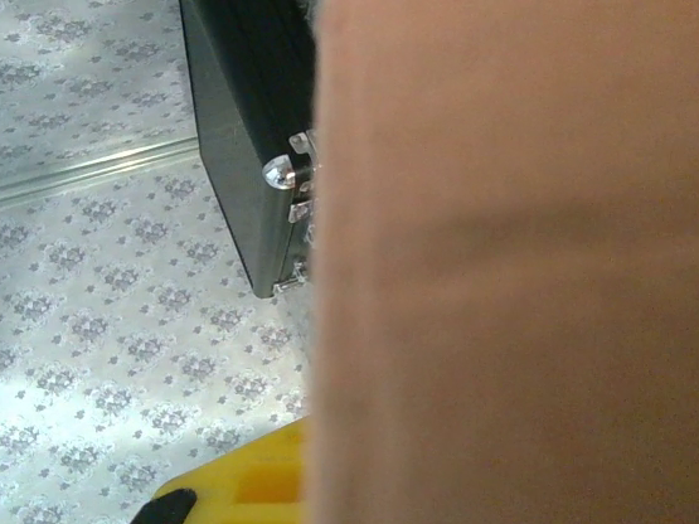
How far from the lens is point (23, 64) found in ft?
1.676

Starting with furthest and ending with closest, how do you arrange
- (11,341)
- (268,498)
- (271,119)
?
(11,341) → (271,119) → (268,498)

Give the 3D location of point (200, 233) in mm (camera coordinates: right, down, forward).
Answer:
(-246, -47, 810)

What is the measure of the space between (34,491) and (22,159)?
0.471 meters

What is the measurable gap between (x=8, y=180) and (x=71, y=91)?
23.7cm

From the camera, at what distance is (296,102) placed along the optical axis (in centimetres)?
30.1

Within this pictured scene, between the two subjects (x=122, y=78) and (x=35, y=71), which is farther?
(x=122, y=78)

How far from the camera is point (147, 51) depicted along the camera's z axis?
22.30 inches

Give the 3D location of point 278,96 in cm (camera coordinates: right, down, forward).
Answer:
(-4.4, -10.2, 30.0)

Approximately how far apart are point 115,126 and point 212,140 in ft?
1.132

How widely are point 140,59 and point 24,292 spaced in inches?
15.83

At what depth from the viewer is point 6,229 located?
0.734 m

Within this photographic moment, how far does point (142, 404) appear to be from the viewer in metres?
0.743

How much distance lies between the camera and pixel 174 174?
0.815 m

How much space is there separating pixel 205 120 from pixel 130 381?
18.66 inches

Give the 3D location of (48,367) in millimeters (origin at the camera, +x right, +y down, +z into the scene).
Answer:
(-444, 155, 718)

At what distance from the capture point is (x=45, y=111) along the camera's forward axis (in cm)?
60.4

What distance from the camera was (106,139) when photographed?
0.730 metres

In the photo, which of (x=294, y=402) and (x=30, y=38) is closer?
(x=30, y=38)

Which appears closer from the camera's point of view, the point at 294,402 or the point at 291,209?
the point at 291,209

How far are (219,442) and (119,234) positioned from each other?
36.3 centimetres

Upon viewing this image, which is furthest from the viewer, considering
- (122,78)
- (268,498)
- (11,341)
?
(11,341)

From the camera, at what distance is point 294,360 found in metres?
0.813
